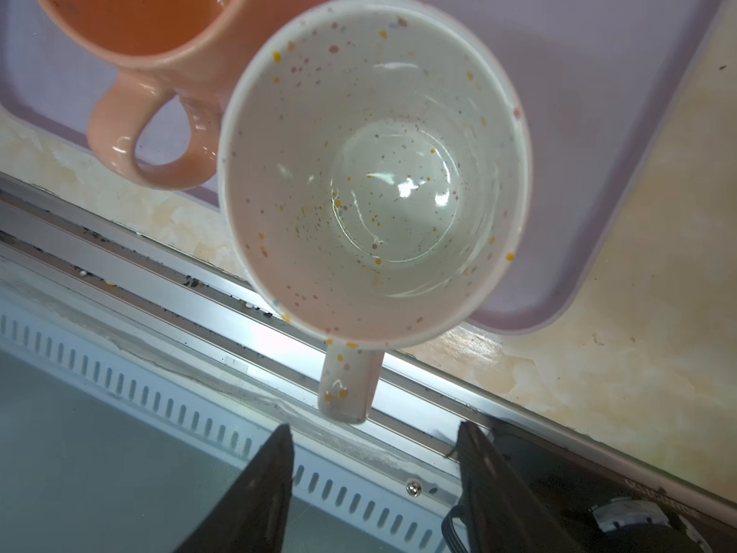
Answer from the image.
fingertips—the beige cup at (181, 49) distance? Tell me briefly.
That's about 12.1 centimetres.

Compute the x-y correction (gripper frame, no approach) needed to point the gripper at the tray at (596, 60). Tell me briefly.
It's 11.0 centimetres to the right and 10.3 centimetres up.

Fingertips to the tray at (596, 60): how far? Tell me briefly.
Something like 18.9 centimetres.

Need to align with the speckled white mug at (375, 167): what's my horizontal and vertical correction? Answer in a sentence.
The offset is 0.3 centimetres to the right and 5.6 centimetres up.

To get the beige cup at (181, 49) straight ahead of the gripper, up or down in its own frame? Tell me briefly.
Move the gripper up.

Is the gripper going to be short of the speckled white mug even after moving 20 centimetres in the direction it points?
No.

